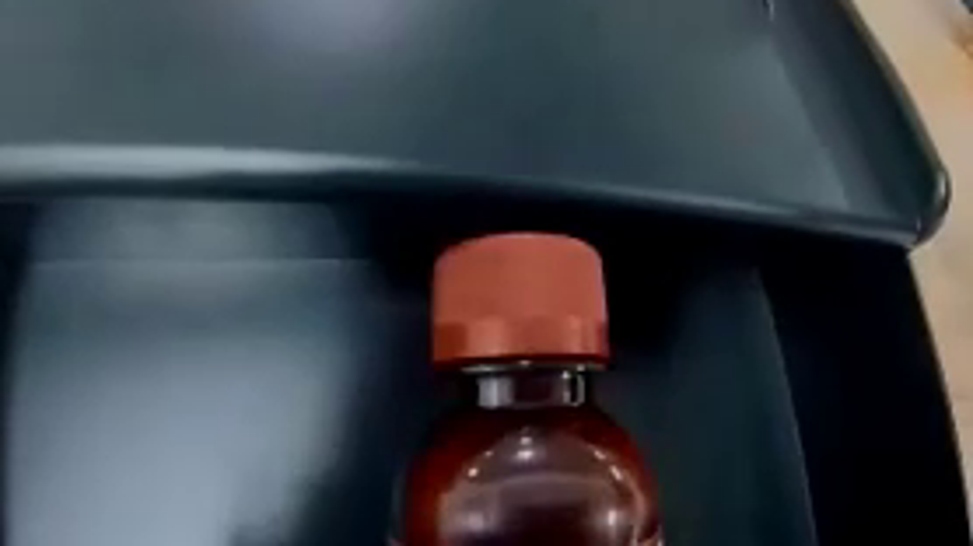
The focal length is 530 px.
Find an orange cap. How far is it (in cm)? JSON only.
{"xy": [523, 288], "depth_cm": 8.0}
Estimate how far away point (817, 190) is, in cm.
11.5
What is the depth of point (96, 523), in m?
0.093
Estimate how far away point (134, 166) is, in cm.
6.8
